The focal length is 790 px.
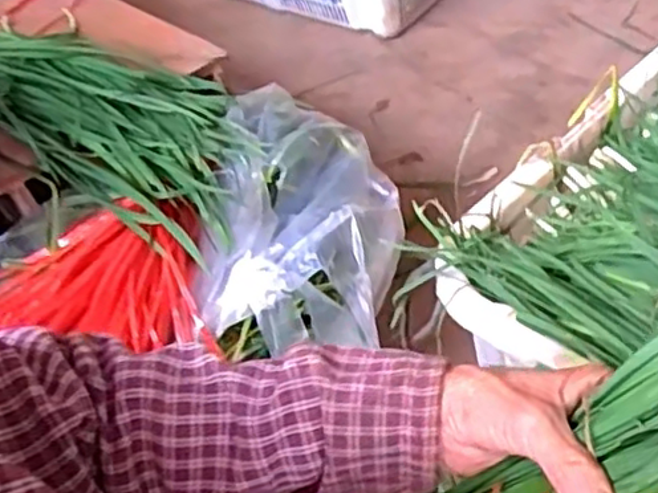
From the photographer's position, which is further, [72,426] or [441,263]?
[441,263]

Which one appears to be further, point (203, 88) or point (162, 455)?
point (203, 88)

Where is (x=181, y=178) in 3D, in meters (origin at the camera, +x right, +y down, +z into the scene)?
(-0.156, -0.074, 0.925)

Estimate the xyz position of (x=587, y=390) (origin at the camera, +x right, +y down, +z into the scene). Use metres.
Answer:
(0.123, 0.069, 0.359)

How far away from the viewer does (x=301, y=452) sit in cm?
40.3

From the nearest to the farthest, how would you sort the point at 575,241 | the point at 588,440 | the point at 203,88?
the point at 588,440, the point at 575,241, the point at 203,88

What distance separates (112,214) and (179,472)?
55.3 cm

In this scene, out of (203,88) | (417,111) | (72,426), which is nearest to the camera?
(72,426)

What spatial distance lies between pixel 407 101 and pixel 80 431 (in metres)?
1.14

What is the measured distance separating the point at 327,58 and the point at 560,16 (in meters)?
0.47

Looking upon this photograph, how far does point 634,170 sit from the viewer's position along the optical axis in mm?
711

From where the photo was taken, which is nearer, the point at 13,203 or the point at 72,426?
the point at 72,426

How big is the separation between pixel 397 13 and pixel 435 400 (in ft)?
4.05

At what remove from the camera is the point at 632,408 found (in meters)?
0.32

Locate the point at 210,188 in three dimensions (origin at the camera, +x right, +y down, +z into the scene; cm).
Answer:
(-12.4, -6.2, 91.6)

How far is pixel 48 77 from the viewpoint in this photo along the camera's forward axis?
3.390 feet

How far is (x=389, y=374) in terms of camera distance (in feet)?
1.30

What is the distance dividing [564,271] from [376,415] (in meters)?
0.29

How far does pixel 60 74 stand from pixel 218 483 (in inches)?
29.13

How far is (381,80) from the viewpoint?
150.6cm

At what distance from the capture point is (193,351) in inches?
17.10

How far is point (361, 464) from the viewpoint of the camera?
39.7 centimetres

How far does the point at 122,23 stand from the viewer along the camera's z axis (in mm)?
1184
